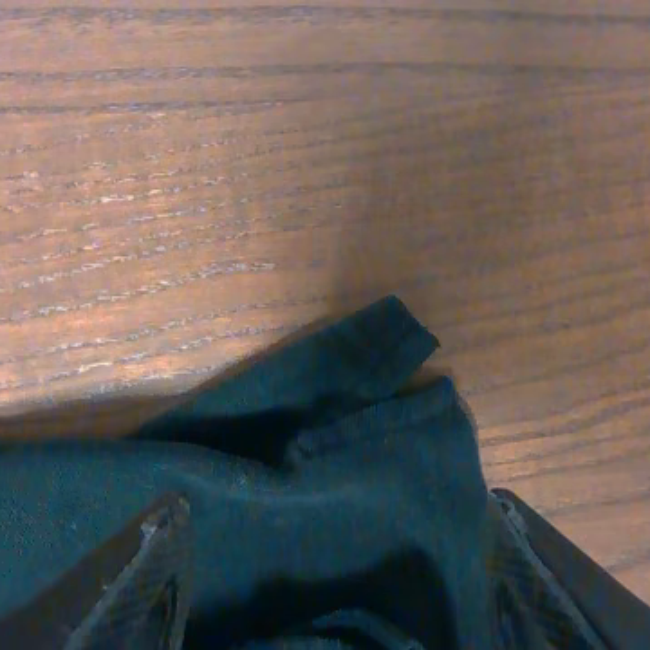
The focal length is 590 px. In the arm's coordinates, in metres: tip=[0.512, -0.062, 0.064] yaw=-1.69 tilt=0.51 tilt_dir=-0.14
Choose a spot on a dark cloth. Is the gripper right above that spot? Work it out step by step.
Dark cloth: at (360, 549)
Spot straight below the gripper: (334, 467)
Offset right in the picture ~ 0.008 m
Offset up in the picture ~ -0.023 m
Picture right, in the arm's axes = (cos(yaw), sin(yaw)) = (cos(-1.69), sin(-1.69)) = (-0.119, -0.993)
Picture up, in the arm's axes = (-sin(yaw), cos(yaw)) = (0.993, -0.119)
Move = offset right * picture right + offset up * picture up = 0.008 * (-0.119, -0.993) + (-0.023) * (0.993, -0.119) = (-0.024, -0.005) m
New position = tip + move = (0.512, -0.062) + (-0.024, -0.005) = (0.488, -0.067) m
Length of the move = sqrt((-0.024)**2 + (-0.005)**2) = 0.025 m
Lined up (within 0.02 m)? 0.025 >= 0.02, so no
